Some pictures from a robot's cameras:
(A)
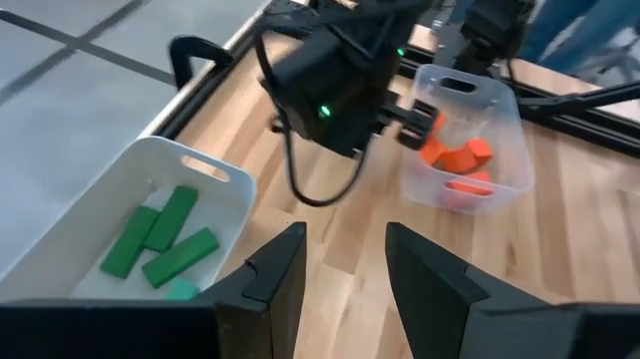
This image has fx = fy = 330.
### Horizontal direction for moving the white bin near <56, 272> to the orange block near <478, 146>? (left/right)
Right

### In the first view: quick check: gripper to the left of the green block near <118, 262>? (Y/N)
N

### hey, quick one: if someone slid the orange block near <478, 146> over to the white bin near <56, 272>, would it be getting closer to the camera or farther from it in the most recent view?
Closer

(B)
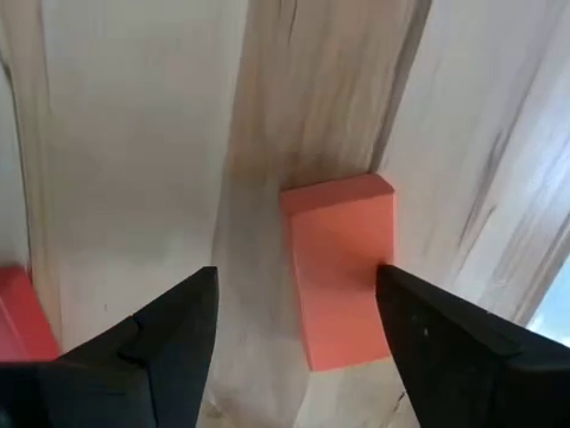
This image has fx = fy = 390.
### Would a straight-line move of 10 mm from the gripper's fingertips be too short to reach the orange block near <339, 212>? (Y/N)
Y

